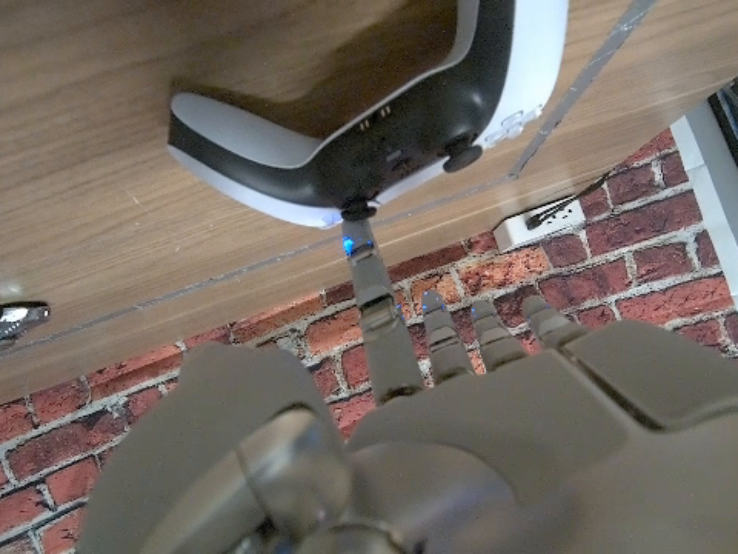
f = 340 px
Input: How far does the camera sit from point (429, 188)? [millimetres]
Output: 324
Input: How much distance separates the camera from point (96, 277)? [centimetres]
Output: 28.8
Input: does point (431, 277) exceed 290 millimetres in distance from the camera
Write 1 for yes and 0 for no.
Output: 1
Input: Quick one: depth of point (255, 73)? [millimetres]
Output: 148
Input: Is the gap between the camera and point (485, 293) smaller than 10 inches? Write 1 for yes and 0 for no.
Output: 0
